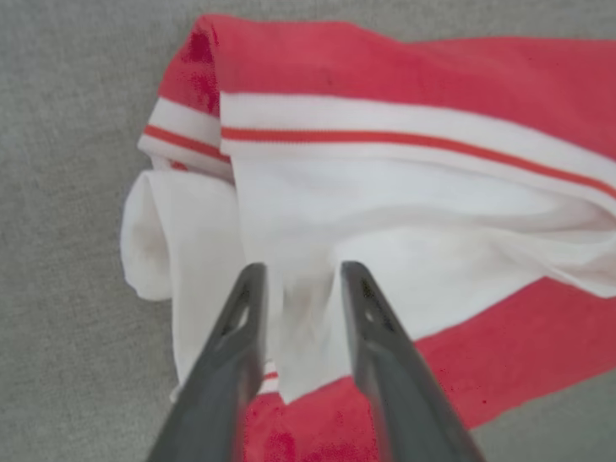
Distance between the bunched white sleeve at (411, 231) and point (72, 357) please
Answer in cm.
12.8
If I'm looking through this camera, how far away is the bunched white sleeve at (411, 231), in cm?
14.1
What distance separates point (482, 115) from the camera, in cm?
13.5
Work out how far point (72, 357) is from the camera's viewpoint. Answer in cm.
14.8
